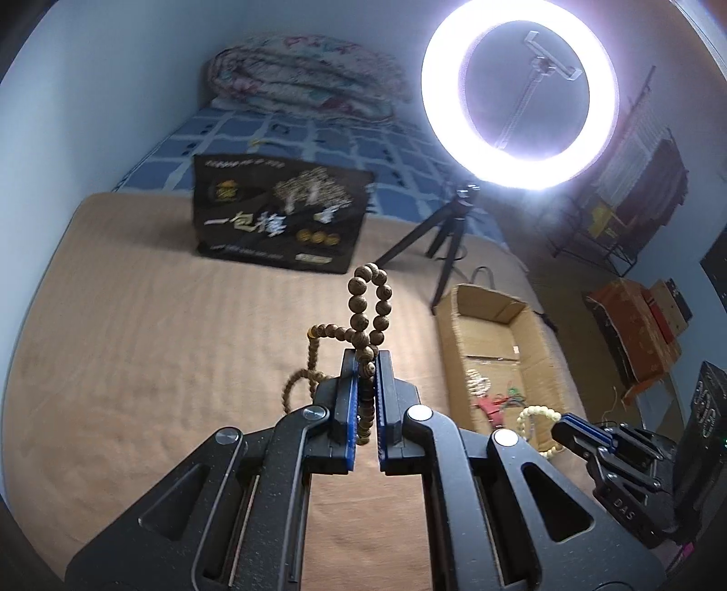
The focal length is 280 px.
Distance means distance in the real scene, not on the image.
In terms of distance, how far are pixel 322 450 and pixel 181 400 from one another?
0.255 meters

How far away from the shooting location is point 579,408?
0.394 m

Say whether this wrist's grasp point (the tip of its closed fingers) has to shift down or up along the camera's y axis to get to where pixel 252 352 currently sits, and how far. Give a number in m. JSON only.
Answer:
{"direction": "down", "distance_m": 0.040}

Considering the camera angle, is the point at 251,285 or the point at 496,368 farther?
the point at 496,368

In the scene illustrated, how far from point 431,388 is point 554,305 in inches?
49.67

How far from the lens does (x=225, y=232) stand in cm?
34.6

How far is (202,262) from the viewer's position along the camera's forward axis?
34.9cm

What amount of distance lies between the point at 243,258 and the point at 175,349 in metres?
0.164

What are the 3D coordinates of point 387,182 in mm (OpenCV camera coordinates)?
(61, -278, 707)

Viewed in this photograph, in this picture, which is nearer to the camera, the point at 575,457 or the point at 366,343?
the point at 366,343

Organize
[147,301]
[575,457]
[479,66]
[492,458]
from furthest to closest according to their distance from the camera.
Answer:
[575,457] > [147,301] > [479,66] > [492,458]

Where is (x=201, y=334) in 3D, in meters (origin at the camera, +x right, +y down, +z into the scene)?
(-0.192, 0.056, 0.288)

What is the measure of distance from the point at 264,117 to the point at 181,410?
90.6cm

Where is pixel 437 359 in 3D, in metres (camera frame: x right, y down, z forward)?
(0.103, 0.101, 0.374)

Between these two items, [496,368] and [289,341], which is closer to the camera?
[289,341]

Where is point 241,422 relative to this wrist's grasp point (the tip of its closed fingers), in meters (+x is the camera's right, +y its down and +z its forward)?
(-0.126, 0.104, 0.114)

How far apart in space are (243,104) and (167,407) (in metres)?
0.963

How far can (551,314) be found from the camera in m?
1.159

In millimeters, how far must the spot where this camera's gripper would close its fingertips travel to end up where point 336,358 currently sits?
209

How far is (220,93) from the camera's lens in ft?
2.318

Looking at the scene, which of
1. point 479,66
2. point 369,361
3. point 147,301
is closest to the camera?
point 369,361

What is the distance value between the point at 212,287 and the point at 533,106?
1.524 feet

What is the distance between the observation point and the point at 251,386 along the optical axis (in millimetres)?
273

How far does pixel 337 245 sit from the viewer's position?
386 mm

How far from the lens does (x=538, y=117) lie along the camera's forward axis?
0.242 metres

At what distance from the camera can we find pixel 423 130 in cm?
125.8

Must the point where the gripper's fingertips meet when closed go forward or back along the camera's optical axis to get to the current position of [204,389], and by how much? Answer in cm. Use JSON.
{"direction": "forward", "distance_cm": 12.0}
